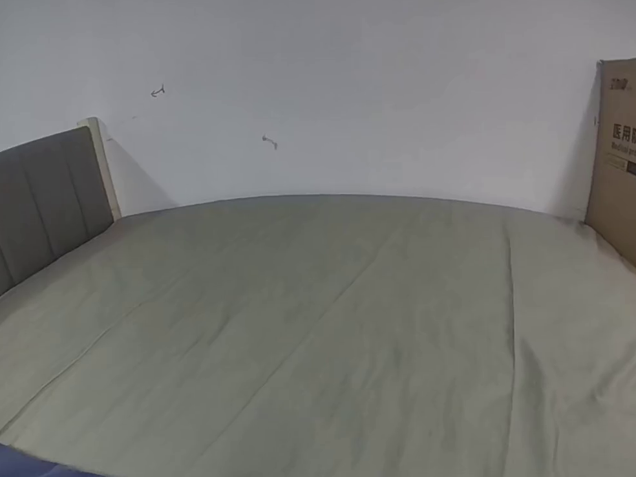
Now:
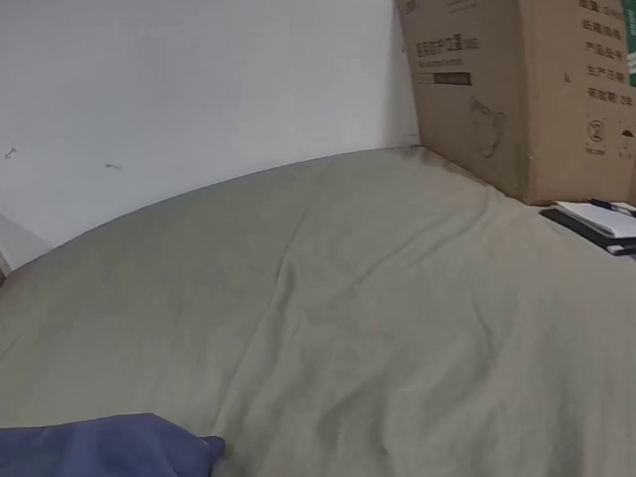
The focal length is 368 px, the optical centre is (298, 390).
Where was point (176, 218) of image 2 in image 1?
[343, 222]
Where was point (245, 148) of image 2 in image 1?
[416, 169]
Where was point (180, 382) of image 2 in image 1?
[429, 468]
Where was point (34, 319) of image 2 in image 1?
[165, 286]
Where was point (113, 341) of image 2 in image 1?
[304, 364]
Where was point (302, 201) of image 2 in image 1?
[497, 255]
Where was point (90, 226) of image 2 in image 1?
[224, 196]
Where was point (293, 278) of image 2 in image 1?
[530, 361]
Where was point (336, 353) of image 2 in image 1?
out of view
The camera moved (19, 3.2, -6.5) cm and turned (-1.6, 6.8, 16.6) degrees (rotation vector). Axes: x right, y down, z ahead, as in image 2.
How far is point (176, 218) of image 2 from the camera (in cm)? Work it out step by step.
Same point in image 1: (343, 222)
Lens distortion: too large to triangulate
Depth by eye ≈ 77.7 cm
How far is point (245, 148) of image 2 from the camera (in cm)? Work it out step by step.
Same point in image 1: (416, 169)
Lens distortion: too large to triangulate
Depth by eye ≈ 93.1 cm
